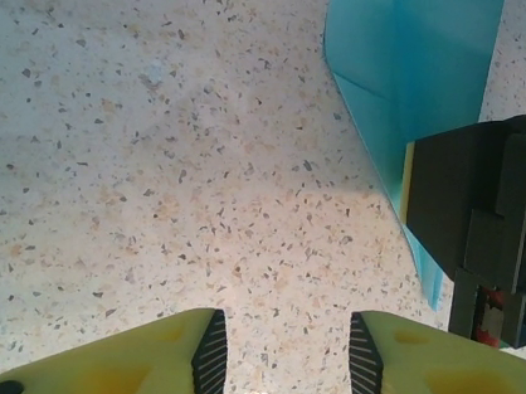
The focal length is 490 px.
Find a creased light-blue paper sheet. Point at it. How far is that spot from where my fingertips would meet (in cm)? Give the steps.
Where the fingertips would meet: pixel (288, 332), depth ≈ 9.3 cm
Creased light-blue paper sheet: pixel (414, 11), depth ≈ 22.4 cm
Forward = object depth − fingertip depth = 22.4 − 9.3 = 13.1 cm
Right of the fingertips ≈ 5.9 cm
Down from the fingertips ≈ -9.9 cm
Straight-line distance = √(forward² + right² + down²) = √(13.1² + 5.9² + (-9.9)²) = 17.4 cm
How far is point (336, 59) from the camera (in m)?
0.215
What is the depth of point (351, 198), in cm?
21.8
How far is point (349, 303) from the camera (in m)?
0.216
